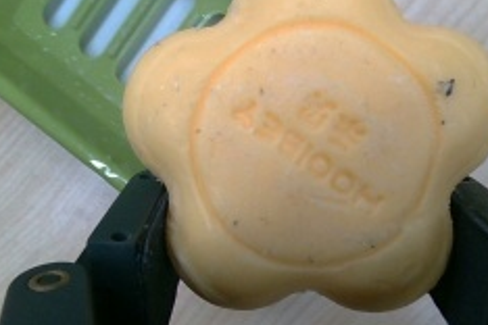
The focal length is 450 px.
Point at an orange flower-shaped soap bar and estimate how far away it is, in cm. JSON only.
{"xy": [315, 109], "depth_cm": 5.8}
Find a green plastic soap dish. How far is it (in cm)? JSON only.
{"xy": [44, 13], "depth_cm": 15.9}
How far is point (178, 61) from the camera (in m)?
0.061
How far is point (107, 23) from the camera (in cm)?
15.9
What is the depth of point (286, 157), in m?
0.060
